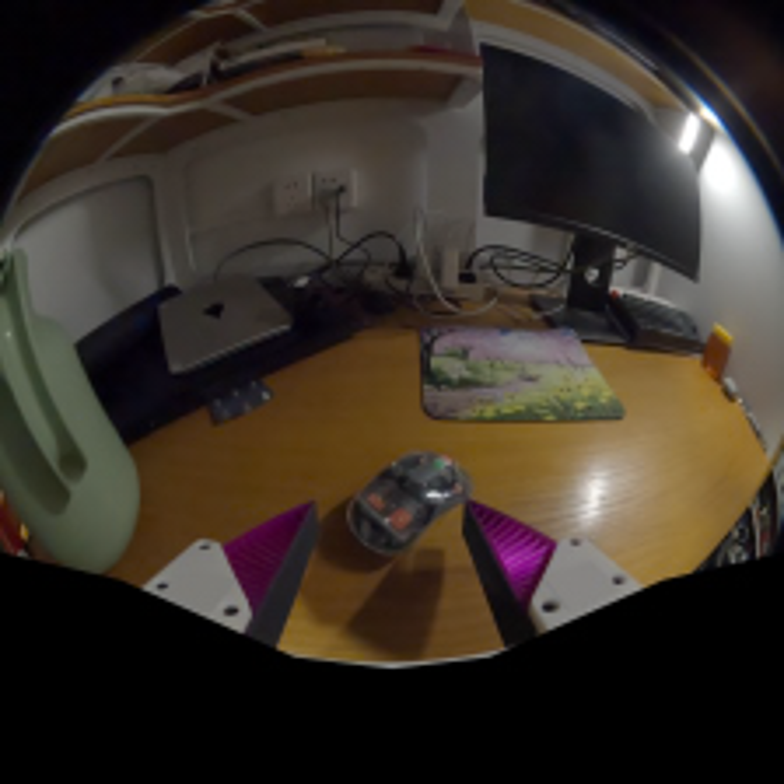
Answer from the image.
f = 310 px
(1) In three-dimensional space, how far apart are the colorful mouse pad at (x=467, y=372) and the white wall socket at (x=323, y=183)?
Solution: around 47.5 cm
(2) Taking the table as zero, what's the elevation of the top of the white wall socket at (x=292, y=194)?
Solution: around 24.8 cm
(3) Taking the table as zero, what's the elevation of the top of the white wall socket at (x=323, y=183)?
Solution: around 24.9 cm
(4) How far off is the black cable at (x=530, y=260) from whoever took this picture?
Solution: around 62.8 cm
